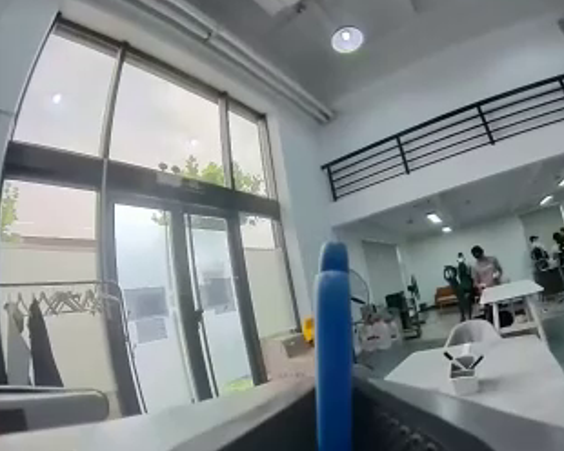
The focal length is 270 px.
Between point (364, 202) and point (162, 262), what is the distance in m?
3.27

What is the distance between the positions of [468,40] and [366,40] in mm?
1982

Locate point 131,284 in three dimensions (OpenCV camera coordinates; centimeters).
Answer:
(-143.1, 53.2, 248.7)

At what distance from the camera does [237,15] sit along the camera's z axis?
407.9 cm

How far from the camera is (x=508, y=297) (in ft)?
5.99

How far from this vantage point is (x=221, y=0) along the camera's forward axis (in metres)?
3.80

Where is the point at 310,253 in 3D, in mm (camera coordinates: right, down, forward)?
(439, 446, 4309)

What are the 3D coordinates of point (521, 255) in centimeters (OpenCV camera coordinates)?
(564.4, 65.1, 493.9)

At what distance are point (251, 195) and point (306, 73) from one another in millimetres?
3276

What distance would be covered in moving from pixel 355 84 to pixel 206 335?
198.60 inches

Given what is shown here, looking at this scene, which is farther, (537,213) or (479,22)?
(537,213)

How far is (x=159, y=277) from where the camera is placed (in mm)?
2720

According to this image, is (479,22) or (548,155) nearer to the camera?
(548,155)

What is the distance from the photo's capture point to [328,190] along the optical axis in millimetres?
5339

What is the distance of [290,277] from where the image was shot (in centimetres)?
419.8

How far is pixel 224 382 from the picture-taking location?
2.80 metres

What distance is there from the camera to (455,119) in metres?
3.76

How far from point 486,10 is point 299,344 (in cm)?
638.2

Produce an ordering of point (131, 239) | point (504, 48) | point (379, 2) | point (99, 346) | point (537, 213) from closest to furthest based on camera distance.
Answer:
1. point (99, 346)
2. point (131, 239)
3. point (504, 48)
4. point (379, 2)
5. point (537, 213)

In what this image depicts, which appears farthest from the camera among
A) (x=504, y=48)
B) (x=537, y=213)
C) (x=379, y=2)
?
(x=537, y=213)

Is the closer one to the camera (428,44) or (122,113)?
(122,113)

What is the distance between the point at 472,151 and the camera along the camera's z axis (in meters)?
3.41

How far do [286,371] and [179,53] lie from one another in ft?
13.85
